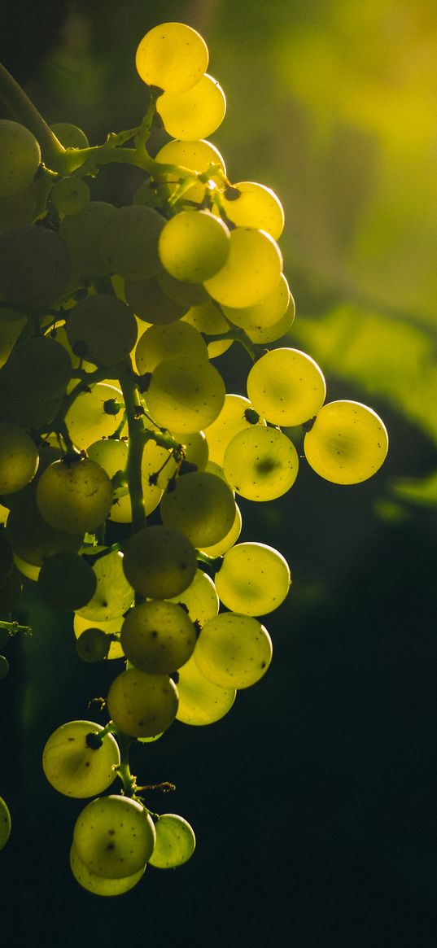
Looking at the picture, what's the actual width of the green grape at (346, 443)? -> 0.6 inches.
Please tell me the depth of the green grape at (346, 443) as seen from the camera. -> 6.6 inches.
